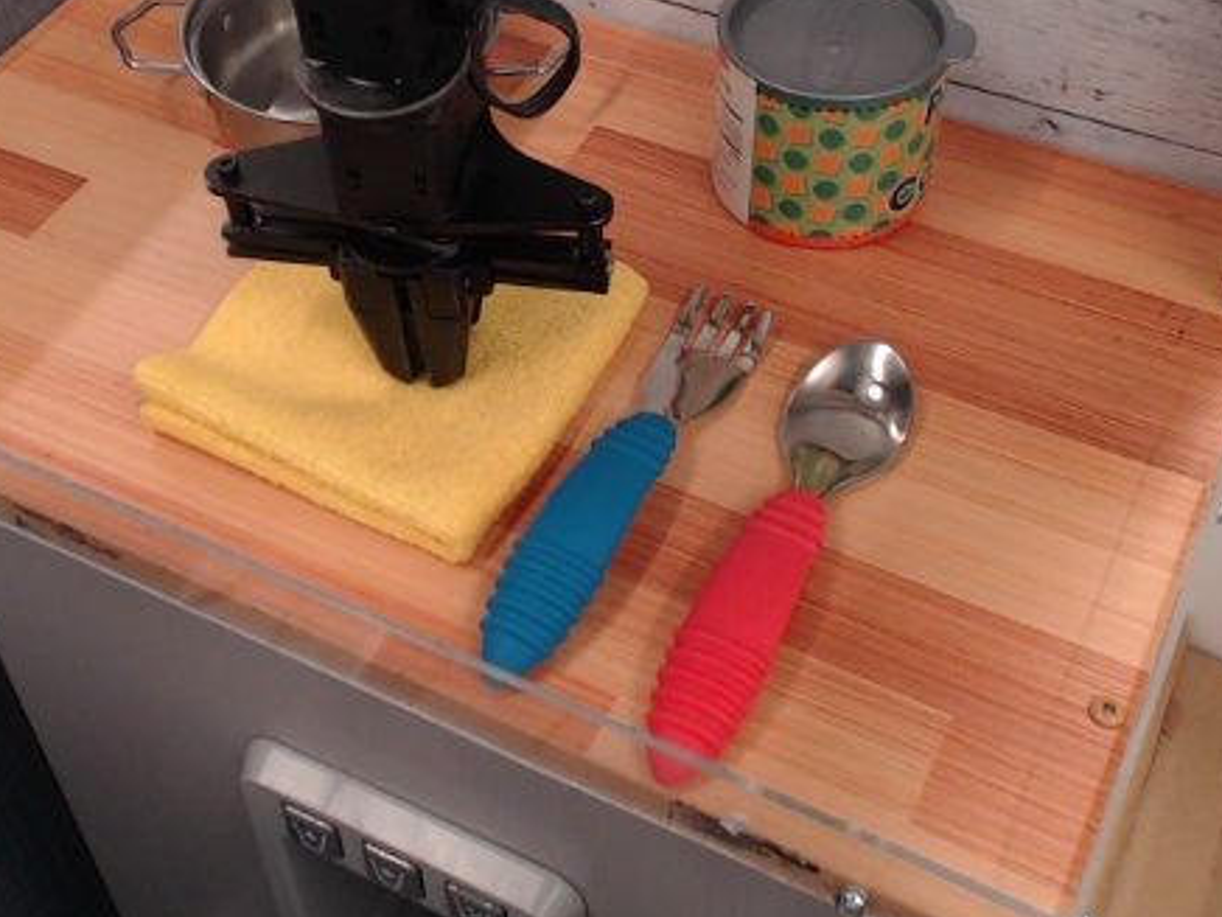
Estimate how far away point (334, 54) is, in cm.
37.8
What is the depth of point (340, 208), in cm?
41.7
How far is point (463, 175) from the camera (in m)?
0.423
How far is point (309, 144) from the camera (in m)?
0.434
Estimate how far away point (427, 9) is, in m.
0.370
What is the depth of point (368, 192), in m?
0.409
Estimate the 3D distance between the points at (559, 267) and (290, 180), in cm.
7.1
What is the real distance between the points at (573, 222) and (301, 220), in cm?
7.6
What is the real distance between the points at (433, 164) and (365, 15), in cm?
4.5
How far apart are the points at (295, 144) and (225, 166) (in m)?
0.019
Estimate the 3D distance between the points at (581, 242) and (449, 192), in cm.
3.6
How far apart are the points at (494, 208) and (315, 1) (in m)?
0.074
